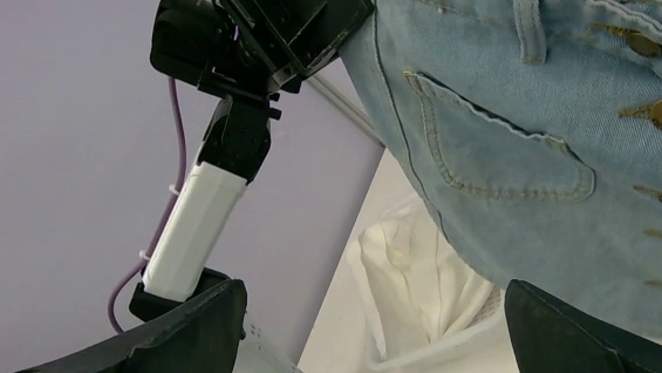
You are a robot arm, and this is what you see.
Which way to the denim garment seen at 509,90 from the tool tip, left or right?
Answer: right
Along the line the hand is pointing, how far ahead of the fingertips does the denim garment seen at 509,90 lie in inches? Number only.
Answer: 5.6
